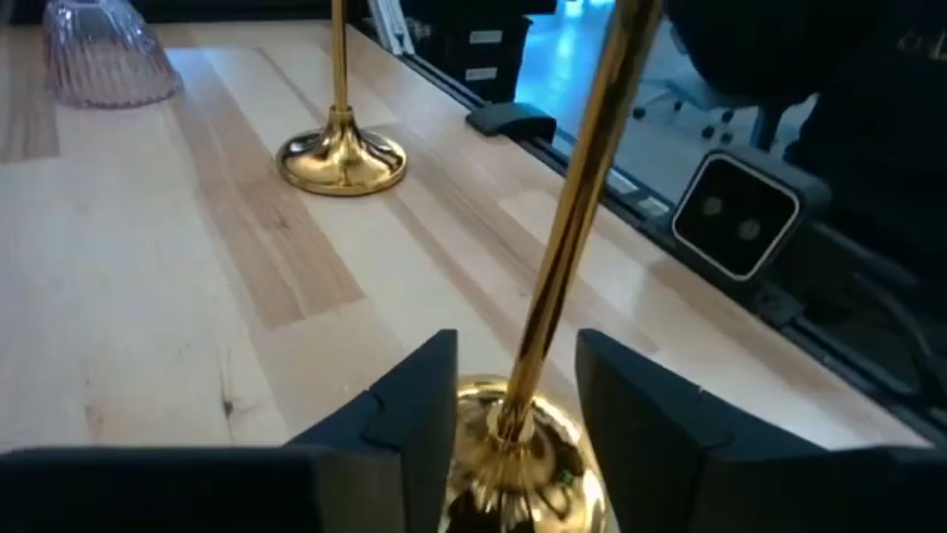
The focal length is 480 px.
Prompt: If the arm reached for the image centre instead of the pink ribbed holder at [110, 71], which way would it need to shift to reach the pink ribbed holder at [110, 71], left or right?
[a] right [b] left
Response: [b]

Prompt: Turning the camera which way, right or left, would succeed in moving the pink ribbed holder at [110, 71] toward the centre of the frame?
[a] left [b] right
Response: [a]

